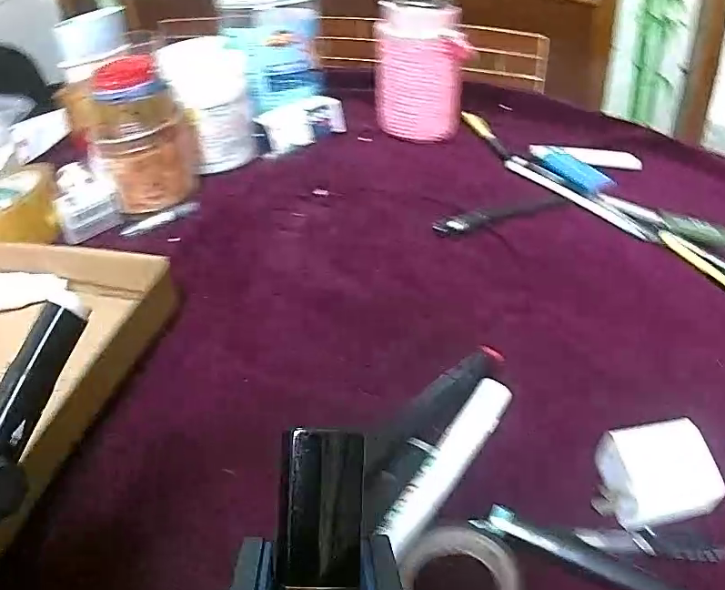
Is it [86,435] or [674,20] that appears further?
[674,20]

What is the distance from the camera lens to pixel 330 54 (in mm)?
1279

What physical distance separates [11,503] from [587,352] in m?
0.327

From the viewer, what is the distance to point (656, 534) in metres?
0.235

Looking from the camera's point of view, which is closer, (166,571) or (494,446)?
(166,571)

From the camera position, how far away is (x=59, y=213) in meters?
0.431

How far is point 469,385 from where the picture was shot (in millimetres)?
304

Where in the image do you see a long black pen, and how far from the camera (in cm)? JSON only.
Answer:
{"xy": [619, 572], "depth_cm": 21.2}

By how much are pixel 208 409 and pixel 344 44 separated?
115.6 cm

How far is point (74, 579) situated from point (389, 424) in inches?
7.13

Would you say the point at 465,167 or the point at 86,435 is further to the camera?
the point at 465,167

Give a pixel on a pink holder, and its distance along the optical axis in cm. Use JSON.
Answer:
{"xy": [417, 64], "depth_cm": 50.6}

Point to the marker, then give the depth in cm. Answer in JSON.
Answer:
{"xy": [39, 373], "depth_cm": 14.6}

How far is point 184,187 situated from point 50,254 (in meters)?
0.140

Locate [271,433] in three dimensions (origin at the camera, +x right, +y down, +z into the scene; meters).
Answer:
(-0.049, 0.075, 0.293)

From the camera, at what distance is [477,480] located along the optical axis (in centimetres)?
27.1

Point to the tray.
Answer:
(130,282)

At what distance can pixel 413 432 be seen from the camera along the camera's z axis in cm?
28.0

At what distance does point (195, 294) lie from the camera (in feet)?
1.251

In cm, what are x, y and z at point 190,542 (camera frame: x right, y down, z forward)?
(-8.3, 11.8, 24.1)

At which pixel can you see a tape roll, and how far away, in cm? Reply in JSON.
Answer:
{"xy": [462, 574], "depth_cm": 23.1}

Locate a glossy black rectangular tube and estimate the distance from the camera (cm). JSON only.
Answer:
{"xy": [321, 528], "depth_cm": 11.1}

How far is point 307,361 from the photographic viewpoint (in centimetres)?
33.4
